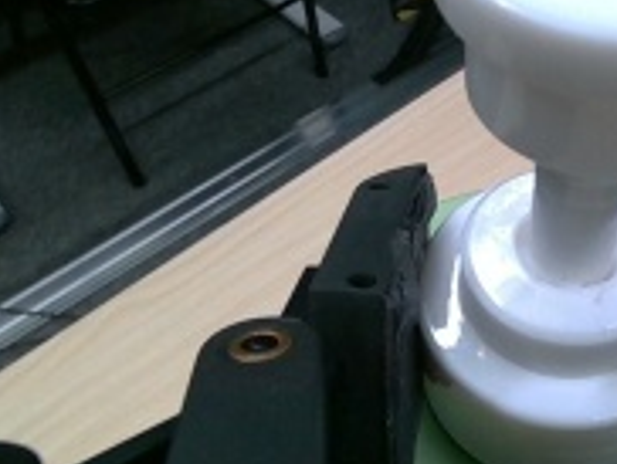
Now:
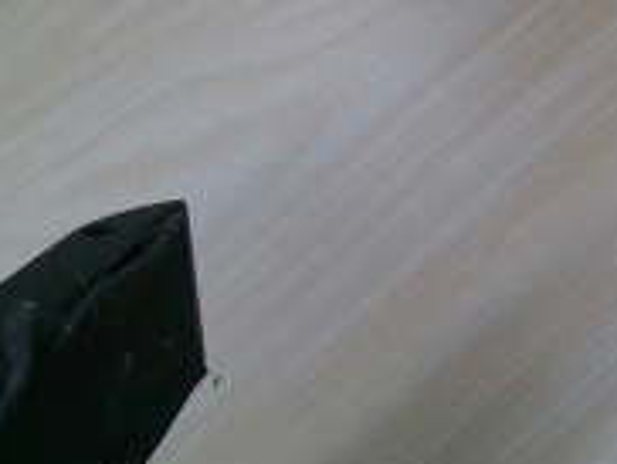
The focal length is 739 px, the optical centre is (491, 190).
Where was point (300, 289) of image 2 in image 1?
out of view
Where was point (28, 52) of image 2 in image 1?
out of view
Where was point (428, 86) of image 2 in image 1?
out of view
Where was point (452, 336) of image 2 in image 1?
out of view
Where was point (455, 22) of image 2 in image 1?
out of view
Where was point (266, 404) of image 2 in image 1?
out of view
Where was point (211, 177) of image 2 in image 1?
out of view
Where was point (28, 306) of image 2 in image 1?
on the gripper
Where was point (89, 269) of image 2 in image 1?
on the gripper
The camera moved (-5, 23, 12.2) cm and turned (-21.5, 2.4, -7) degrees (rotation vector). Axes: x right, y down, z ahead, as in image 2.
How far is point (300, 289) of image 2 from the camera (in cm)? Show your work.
Match in image 1: out of view, so can't triangulate
Estimated depth ≈ 17.9 cm
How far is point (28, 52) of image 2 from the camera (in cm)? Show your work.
Match in image 1: out of view, so can't triangulate
Estimated depth ≈ 19.3 cm
